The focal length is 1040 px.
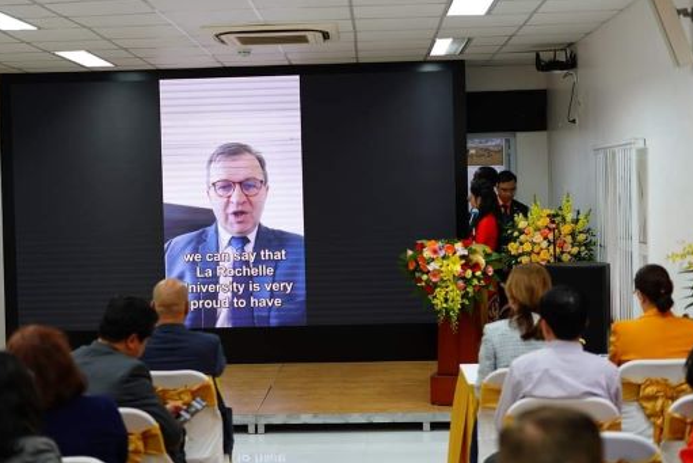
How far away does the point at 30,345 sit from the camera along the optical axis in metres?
3.00

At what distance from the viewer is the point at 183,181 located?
33.3 ft

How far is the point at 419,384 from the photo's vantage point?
866cm

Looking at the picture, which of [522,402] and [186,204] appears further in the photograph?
[186,204]

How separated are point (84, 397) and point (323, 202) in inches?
281

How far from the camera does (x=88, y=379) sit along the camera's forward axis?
3562 millimetres

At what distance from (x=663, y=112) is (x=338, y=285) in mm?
4137

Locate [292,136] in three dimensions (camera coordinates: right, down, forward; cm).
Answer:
(-53, -92, 1009)

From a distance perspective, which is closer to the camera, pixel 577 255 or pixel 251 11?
pixel 251 11

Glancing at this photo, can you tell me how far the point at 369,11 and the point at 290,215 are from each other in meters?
3.07

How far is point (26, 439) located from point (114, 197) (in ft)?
26.0

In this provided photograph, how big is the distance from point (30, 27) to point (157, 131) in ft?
8.52

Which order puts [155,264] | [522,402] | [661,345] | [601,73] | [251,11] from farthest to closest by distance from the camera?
1. [155,264]
2. [601,73]
3. [251,11]
4. [661,345]
5. [522,402]

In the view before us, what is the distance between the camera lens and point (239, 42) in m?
8.41

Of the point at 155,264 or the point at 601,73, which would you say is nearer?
the point at 601,73

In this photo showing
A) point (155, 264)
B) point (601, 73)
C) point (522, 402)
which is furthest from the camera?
point (155, 264)

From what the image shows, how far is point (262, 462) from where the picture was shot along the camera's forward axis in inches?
269

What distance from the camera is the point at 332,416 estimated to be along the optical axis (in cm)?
758

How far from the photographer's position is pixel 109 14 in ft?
23.9

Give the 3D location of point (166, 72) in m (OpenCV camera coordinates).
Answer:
(-1.77, -1.56, 10.19)

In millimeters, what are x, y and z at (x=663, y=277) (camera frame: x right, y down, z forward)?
(1364, 198, 4517)

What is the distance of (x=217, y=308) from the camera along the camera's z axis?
33.3 feet

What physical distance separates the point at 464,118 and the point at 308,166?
62.0 inches
